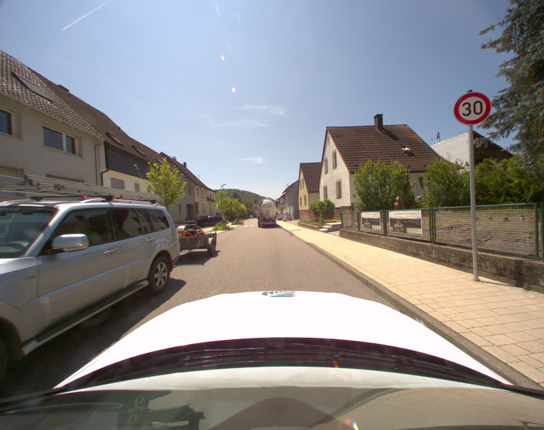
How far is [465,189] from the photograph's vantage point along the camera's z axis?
36.6 feet

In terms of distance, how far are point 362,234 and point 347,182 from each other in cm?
802

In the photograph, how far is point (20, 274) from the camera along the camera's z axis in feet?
6.23

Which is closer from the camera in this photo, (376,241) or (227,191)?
(376,241)

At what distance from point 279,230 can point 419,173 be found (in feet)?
41.9

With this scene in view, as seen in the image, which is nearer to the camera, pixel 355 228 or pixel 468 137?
pixel 468 137

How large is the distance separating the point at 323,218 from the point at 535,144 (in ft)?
39.5

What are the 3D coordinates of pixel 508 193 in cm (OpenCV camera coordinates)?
(1070, -94, 936)

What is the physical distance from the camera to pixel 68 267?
2.31 meters

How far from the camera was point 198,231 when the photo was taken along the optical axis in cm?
903

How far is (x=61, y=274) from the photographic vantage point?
2.22 m

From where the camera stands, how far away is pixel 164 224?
4.54 m

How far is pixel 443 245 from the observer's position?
16.1ft

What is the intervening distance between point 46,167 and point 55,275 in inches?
527

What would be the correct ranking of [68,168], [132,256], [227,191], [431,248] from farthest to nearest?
[227,191]
[68,168]
[431,248]
[132,256]

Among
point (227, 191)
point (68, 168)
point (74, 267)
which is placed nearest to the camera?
point (74, 267)

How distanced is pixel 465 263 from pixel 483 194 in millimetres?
8729

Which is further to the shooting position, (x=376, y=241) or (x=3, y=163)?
(x=3, y=163)

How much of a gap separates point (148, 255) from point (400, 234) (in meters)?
7.18

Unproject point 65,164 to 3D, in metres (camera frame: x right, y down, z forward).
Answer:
(-12.17, -2.82, 11.76)

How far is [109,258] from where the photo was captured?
2.88 meters

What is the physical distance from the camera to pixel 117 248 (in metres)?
3.06

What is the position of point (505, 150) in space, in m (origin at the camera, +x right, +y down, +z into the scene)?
(7.06, -1.93, 6.27)
